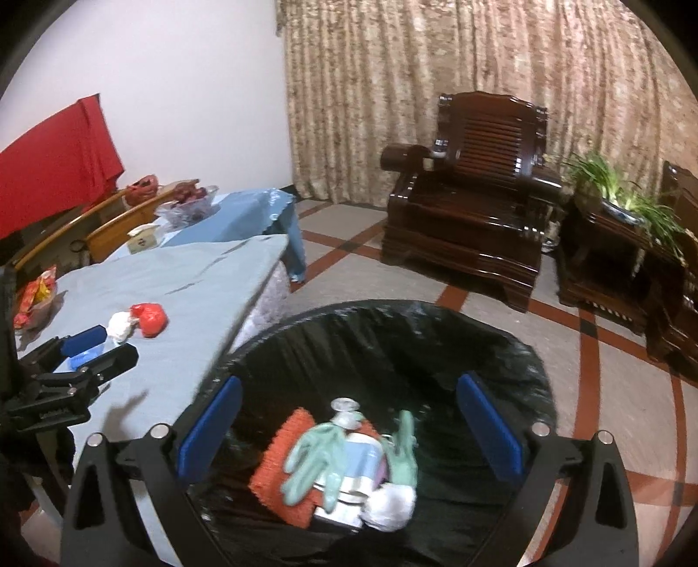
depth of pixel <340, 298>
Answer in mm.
1217 mm from the camera.

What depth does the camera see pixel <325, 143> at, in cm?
215.0 cm or so.

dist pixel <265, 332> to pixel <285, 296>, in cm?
19.8 cm or so.

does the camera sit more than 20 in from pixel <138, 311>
No.

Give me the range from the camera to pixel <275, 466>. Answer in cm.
The camera is 24.8 cm from pixel <275, 466>.

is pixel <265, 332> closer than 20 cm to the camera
No.

